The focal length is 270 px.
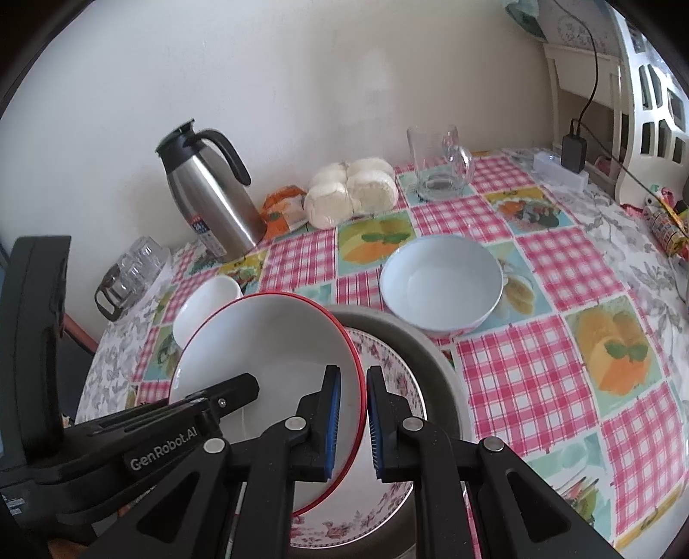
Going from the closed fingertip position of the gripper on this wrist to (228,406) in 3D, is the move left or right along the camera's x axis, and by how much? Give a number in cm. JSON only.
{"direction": "left", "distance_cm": 6.8}

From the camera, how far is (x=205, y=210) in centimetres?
38.9

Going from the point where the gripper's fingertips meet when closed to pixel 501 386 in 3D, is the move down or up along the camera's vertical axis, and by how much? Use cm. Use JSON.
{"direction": "down", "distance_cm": 3.7}

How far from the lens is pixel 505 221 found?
0.312 meters

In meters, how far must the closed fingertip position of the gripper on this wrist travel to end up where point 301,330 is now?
0.035

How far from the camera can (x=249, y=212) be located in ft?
1.485

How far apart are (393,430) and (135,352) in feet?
1.871

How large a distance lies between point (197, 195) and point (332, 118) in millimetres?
316

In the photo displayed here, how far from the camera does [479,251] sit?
23.5 cm

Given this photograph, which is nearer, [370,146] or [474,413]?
[474,413]

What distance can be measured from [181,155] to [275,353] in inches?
15.77

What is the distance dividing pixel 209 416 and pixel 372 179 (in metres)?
0.363

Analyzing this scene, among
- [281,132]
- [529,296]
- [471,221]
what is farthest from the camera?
[281,132]

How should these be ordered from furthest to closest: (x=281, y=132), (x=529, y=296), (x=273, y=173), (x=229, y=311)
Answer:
(x=273, y=173) → (x=281, y=132) → (x=529, y=296) → (x=229, y=311)

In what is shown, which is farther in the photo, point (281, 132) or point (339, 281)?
point (281, 132)

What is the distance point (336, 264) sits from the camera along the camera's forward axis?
1.193 ft

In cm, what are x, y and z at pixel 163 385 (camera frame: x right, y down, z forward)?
(-29.3, 12.9, 32.8)

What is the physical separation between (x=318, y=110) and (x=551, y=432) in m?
0.633

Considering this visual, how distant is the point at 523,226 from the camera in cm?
29.7

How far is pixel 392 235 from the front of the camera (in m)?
0.362

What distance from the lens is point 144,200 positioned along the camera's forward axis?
53.7cm

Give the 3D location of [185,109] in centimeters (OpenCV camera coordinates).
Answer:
(-37.0, -43.9, 39.1)

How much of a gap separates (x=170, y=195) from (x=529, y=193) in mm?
808

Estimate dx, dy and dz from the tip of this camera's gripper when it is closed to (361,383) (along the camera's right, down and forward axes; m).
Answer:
(0.004, -0.006, -0.032)

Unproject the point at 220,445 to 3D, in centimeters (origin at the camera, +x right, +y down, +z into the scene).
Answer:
(-3.9, 4.3, 6.4)

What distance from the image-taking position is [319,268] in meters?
0.371

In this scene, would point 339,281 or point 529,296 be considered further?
point 339,281
